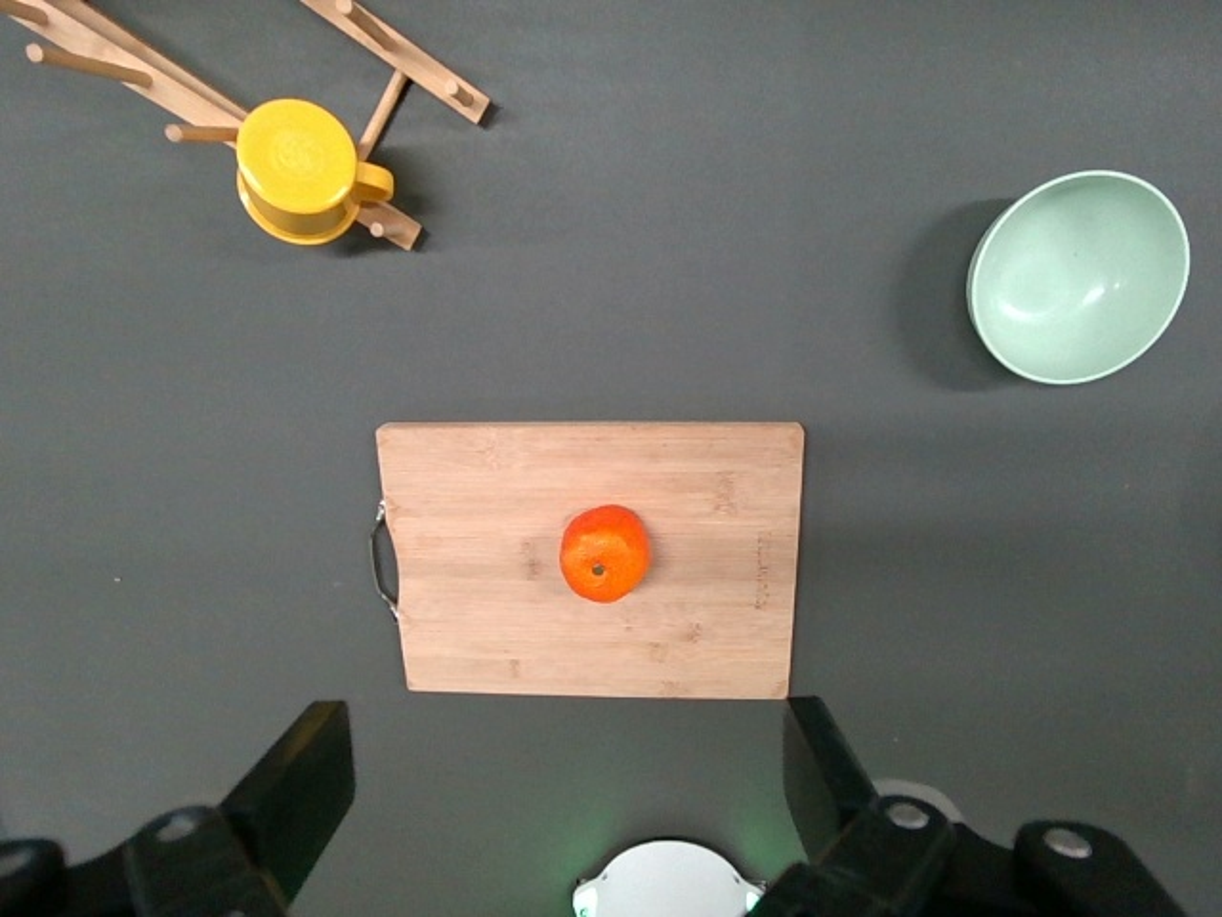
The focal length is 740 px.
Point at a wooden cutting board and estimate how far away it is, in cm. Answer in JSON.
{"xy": [482, 497], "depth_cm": 59.0}
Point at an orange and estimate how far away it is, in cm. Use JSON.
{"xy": [604, 545], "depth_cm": 53.6}
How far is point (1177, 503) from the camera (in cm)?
56.8
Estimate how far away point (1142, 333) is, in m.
0.49
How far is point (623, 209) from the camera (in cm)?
53.2
